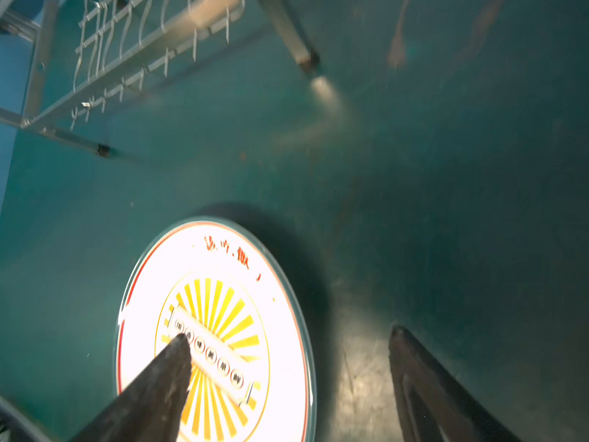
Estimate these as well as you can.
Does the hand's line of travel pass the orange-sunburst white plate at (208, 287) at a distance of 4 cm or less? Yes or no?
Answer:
no
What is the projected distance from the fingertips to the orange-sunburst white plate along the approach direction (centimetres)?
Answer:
9.8 cm
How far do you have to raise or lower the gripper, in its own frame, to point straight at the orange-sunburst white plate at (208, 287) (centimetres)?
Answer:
down 6.5 cm
